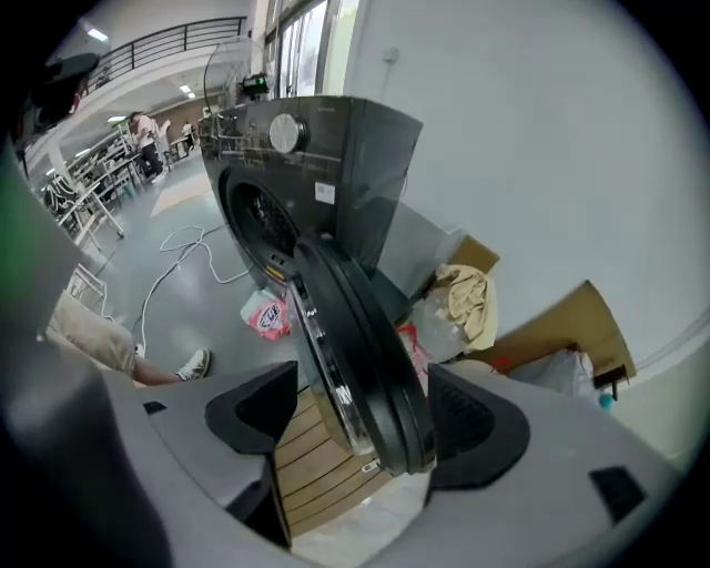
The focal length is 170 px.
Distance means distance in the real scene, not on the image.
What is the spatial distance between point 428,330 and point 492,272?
0.460 m

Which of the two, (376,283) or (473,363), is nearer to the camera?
(473,363)

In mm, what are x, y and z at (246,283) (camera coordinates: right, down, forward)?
(-679, 11, 919)

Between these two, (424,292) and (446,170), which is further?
(424,292)

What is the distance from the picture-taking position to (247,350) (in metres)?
0.709

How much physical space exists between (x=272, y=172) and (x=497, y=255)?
0.916 m

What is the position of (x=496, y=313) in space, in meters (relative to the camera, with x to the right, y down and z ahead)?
(0.470, 0.107, 0.467)

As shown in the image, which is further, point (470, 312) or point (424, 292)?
point (424, 292)

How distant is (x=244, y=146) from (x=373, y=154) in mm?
271

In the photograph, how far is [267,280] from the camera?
0.773 meters

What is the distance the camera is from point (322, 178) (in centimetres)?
25.4

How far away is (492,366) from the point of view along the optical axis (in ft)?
1.912

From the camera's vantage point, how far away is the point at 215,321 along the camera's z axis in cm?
75.0

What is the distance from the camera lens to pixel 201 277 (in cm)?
88.0

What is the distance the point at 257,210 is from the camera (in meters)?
0.639

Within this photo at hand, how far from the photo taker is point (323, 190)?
27.2 centimetres

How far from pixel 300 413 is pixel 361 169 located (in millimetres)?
948

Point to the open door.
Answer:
(345, 312)
